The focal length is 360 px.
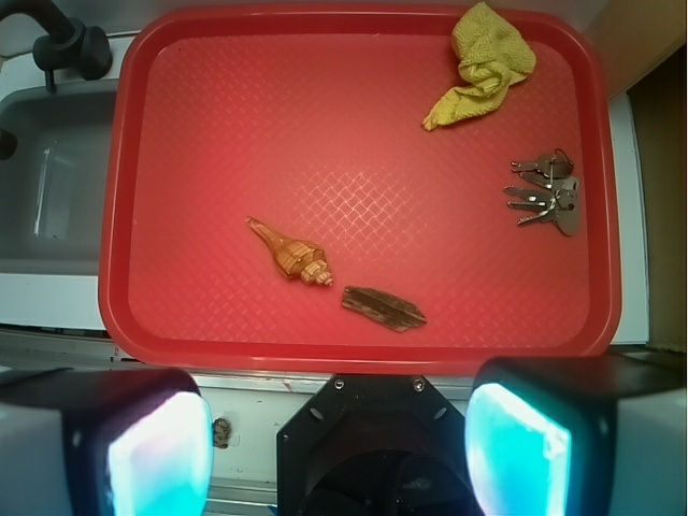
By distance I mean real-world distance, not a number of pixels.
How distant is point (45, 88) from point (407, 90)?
34.8cm

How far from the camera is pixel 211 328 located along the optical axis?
28.3 centimetres

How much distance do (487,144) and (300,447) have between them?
11.06 inches

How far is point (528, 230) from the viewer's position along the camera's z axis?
281mm

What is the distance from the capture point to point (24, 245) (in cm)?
32.6

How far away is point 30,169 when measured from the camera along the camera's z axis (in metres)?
0.334

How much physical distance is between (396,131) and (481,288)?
14.5 cm

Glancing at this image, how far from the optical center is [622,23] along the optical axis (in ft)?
0.772

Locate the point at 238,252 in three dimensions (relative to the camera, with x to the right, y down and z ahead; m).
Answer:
(-0.072, -0.009, 0.288)

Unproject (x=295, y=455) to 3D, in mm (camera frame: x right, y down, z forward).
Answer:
(-23, 141, 256)

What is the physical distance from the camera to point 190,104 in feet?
0.996

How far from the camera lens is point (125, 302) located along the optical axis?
0.934 ft

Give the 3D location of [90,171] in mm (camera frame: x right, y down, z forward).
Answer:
(-232, -90, 335)

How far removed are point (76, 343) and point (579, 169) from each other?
1.499 feet

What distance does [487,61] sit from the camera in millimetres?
261

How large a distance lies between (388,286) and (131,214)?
0.729 ft

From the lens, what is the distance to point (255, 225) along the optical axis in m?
0.285

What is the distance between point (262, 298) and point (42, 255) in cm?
22.5
